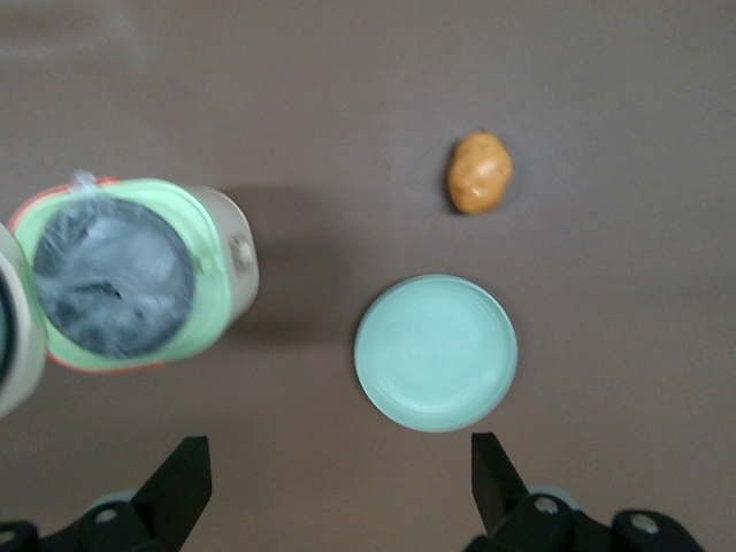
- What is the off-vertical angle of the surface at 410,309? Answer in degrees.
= 82
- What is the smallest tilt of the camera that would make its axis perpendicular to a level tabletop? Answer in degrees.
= 9
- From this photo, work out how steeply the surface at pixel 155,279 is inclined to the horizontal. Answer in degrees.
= 11
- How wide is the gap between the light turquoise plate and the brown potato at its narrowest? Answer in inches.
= 3.1
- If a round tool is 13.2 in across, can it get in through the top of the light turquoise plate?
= no
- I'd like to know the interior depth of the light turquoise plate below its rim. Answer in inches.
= 0.5
